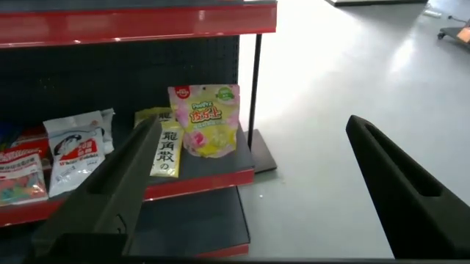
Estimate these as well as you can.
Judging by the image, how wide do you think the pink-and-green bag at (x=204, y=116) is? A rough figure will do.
about 16 cm

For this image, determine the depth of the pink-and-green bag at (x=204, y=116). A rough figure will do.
about 61 cm

